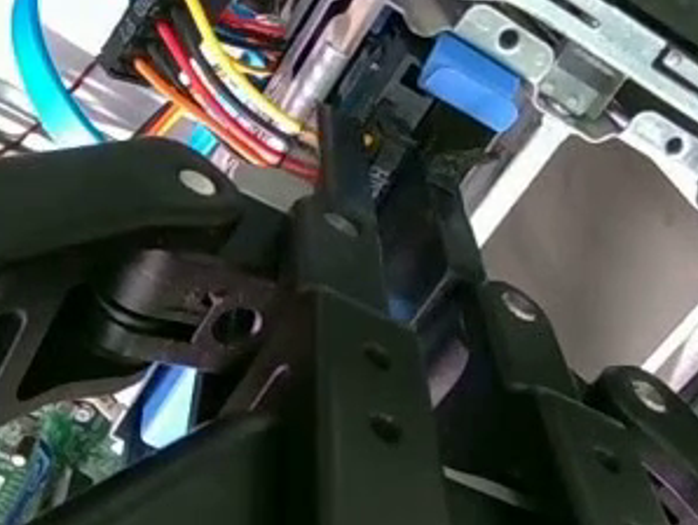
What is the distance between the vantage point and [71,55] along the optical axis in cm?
30.5

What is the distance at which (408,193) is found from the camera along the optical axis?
0.524ft

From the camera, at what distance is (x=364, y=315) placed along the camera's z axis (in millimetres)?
100

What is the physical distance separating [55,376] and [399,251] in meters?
0.063

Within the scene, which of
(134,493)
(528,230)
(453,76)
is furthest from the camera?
(528,230)

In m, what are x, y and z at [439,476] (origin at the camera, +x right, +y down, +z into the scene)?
(0.008, 0.019, 0.083)

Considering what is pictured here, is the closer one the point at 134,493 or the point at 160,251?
the point at 134,493

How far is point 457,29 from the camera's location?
0.150 m

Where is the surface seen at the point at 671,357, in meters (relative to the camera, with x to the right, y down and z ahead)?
(0.059, 0.017, 0.173)

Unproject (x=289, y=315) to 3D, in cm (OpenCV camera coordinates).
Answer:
(-0.7, 0.6, 10.5)

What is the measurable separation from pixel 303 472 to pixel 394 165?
3.77 inches

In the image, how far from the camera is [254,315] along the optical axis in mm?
118

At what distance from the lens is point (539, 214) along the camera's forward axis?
0.949 ft

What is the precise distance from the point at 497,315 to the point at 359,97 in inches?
2.25

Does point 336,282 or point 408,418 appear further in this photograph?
point 336,282

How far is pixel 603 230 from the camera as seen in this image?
24.7 cm

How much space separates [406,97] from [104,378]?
0.248 feet

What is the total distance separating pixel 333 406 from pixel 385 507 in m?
0.012

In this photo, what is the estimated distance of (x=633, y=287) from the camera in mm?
215

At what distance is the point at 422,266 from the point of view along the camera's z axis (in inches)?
5.56

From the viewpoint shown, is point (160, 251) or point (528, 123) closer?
point (160, 251)

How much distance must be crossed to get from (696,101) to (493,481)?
7.7cm

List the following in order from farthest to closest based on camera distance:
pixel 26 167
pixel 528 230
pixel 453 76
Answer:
1. pixel 528 230
2. pixel 453 76
3. pixel 26 167
